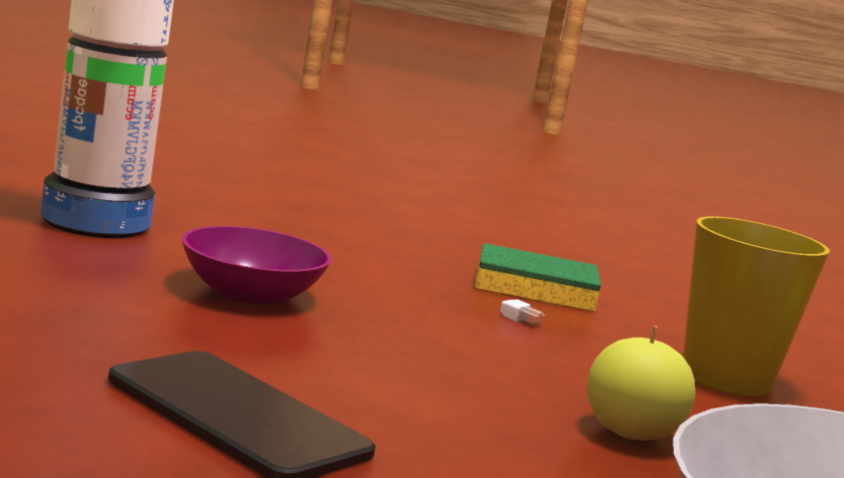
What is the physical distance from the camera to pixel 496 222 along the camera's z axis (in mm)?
1263

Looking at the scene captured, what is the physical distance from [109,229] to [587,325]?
0.372 metres

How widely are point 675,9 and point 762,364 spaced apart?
319.7 cm

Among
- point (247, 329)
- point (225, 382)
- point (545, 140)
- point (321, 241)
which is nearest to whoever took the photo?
point (225, 382)

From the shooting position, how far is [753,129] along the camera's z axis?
2489 millimetres

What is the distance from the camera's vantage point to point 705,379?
34.62 inches

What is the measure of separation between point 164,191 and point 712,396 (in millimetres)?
535

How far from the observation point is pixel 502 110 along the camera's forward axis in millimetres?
2100

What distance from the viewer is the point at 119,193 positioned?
962 millimetres

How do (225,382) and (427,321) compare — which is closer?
(225,382)

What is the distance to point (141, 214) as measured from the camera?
3.206ft

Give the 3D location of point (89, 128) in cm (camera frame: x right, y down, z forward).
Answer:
(-24.9, -8.2, 94.2)

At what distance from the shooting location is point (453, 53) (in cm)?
291.0

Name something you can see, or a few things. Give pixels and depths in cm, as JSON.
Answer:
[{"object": "can", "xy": [96, 210], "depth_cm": 95.2}, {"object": "bowl", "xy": [256, 255], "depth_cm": 93.3}]

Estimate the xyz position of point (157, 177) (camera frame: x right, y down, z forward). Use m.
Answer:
(-0.249, -0.058, 1.188)

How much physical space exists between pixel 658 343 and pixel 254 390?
0.240m

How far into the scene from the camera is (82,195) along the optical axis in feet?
3.116

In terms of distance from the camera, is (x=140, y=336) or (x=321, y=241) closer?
(x=140, y=336)
